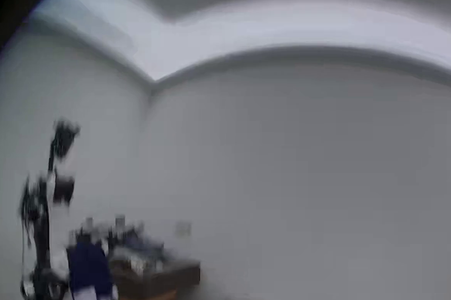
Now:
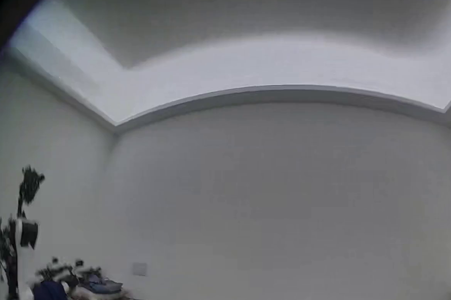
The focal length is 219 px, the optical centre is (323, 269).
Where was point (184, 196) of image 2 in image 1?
[235, 156]
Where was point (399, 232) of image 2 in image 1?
out of view
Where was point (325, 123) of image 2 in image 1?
[384, 90]
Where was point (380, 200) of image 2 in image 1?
[438, 172]
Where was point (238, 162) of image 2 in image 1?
[294, 123]
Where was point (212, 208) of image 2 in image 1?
[266, 168]
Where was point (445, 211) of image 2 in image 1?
out of view
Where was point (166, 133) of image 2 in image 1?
[211, 94]
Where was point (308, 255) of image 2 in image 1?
[365, 221]
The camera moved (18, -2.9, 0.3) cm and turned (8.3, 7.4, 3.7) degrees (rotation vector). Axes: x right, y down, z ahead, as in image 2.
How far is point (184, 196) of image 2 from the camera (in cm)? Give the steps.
Match in image 1: (235, 156)
Lens distortion: too large to triangulate
Depth by eye: about 136.9 cm
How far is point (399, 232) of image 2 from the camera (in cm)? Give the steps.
Match in image 1: out of view, so can't triangulate
Depth by eye: about 145.4 cm
